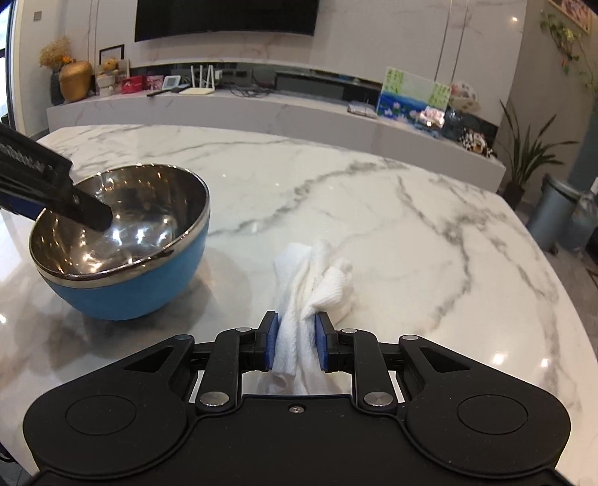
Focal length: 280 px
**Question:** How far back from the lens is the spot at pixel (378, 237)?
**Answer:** 0.280 m

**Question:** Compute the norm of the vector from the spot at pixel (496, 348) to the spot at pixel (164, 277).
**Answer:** 0.253 m

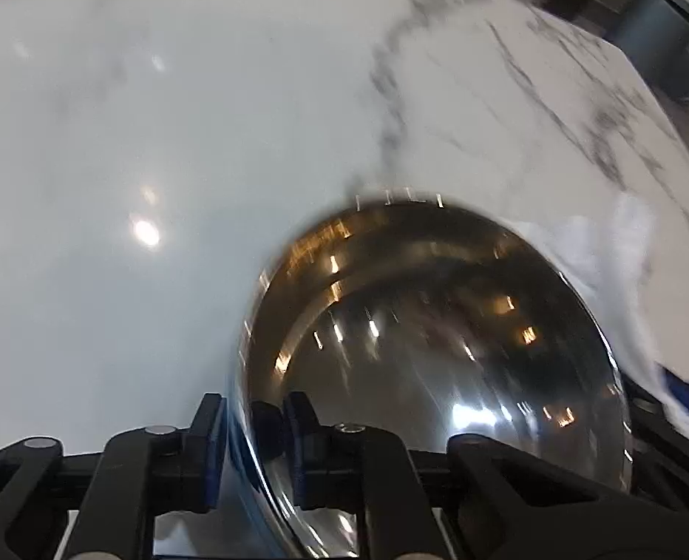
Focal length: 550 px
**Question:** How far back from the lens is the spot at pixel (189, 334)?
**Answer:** 0.192 m

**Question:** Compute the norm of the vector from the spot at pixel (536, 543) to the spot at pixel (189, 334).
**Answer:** 0.154 m

